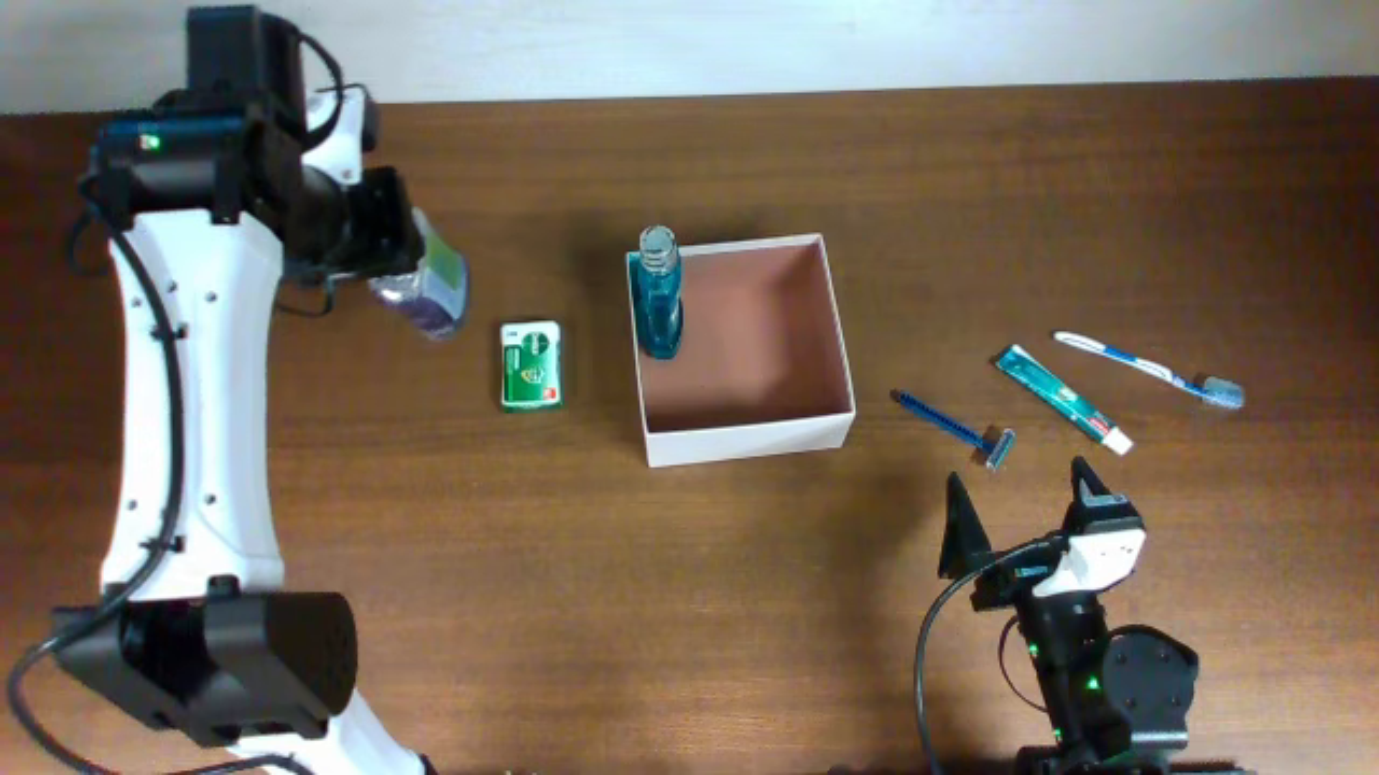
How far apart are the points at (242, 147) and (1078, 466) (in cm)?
62.0
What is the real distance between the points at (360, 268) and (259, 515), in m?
0.228
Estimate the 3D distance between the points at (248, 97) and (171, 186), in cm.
9.0
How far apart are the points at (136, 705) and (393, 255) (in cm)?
30.6
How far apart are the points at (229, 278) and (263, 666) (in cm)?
17.8
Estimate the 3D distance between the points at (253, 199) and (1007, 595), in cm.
55.7
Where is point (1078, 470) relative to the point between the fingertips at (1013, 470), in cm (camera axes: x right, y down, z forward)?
4.9, 0.0, -0.5
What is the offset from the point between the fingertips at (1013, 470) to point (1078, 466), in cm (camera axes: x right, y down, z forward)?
4.9, -0.4, -0.6
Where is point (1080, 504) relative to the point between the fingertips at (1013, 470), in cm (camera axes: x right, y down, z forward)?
5.2, 2.7, 0.0
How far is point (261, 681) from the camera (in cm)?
44.8
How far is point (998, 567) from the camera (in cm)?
69.9
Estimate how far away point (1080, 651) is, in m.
0.677
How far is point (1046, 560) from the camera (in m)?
0.700
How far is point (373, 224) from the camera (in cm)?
64.5
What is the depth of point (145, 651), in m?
0.470
